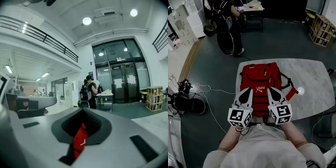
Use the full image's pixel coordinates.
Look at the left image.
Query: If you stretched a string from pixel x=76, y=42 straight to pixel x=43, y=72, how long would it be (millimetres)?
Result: around 3586 mm
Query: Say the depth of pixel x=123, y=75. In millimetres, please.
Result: around 2472 mm
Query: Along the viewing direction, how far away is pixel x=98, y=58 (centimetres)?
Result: around 326.1 cm
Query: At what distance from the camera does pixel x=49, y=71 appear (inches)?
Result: around 126.8 in
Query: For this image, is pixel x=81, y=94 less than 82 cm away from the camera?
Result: no
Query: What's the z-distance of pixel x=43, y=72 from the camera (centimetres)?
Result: around 307.5 cm
